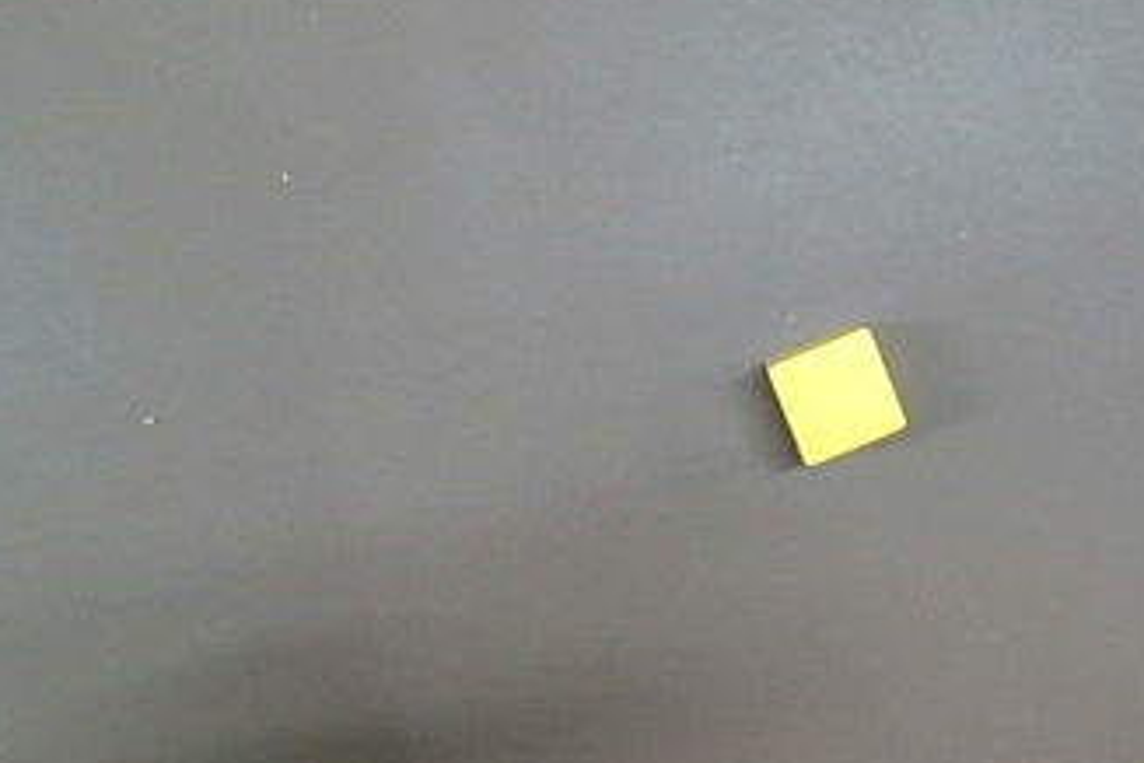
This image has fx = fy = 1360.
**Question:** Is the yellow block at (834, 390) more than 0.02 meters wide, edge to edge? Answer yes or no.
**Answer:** yes

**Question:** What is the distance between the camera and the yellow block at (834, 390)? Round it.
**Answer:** Maybe 26 inches.

